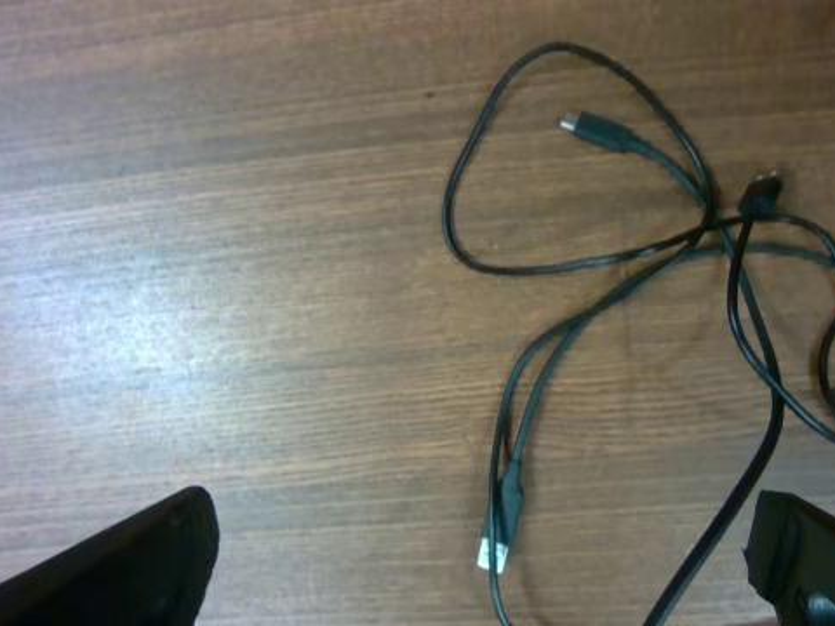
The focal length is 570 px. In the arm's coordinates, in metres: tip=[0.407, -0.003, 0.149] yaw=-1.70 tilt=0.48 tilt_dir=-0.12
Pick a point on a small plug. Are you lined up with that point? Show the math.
Small plug: at (762, 192)
Going straight down, the gripper lands at: (496, 408)
Offset right in the picture ≈ 0.114 m
Offset up in the picture ≈ 0.094 m
Picture right, in the arm's axes = (cos(yaw), sin(yaw)) = (cos(-1.70), sin(-1.70)) = (-0.129, -0.992)
Picture up, in the arm's axes = (-sin(yaw), cos(yaw)) = (0.992, -0.129)
Move = offset right × picture right + offset up × picture up = 0.114 × (-0.129, -0.992) + 0.094 × (0.992, -0.129) = (0.079, -0.125) m
Target = tip + move = (0.407, -0.003) + (0.079, -0.125) = (0.486, -0.128) m
Distance to move = √(0.079² + (-0.125)²) = 0.148 m
Lined up (within 0.02 m)? 0.148 ≥ 0.02, so no
